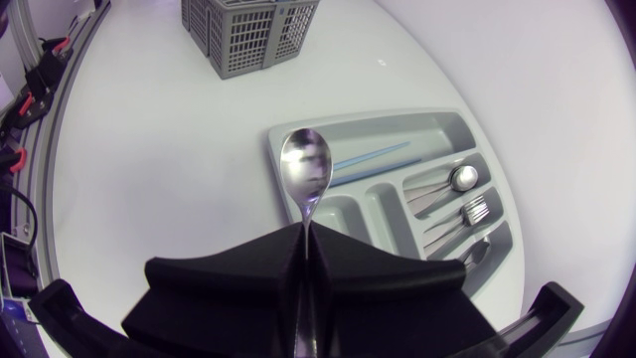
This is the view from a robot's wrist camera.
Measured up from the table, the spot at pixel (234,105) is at 0.000 meters.
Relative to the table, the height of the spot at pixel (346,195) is 0.040 meters.
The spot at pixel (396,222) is 0.028 meters above the table.
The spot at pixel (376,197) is 0.018 meters above the table.
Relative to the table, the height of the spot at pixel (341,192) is 0.040 meters.
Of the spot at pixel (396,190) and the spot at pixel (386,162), the spot at pixel (386,162) is lower.
